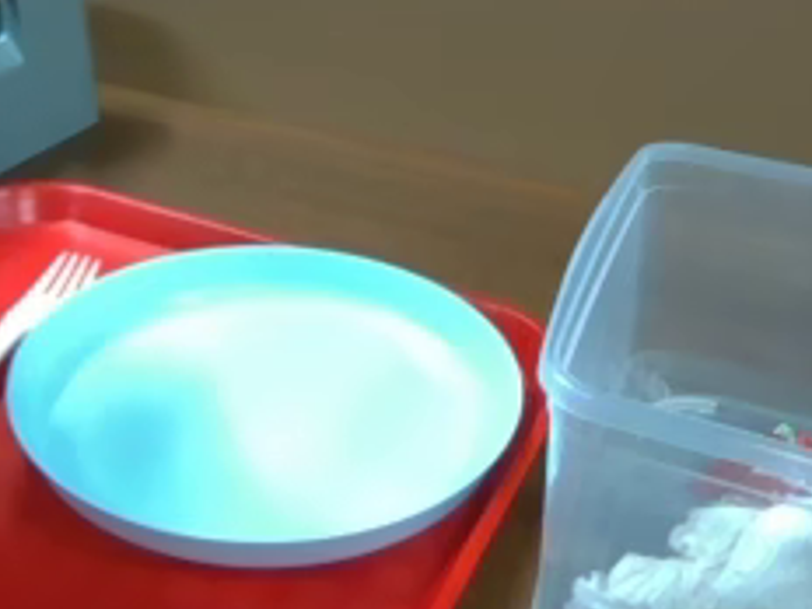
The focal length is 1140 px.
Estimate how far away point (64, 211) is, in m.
0.540
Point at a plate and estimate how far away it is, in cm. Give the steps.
Location: (267, 390)
Opposite edges: (8, 406), (519, 406)
Size in pixels = 519 − 8 = 511 px
Real size ≈ 17.8 cm
Distance from the camera = focal length × real size ÷ size in pixels = 1140 × 17.8 ÷ 511 = 39.7 cm
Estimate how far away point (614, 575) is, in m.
0.311
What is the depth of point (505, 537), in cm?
37.1
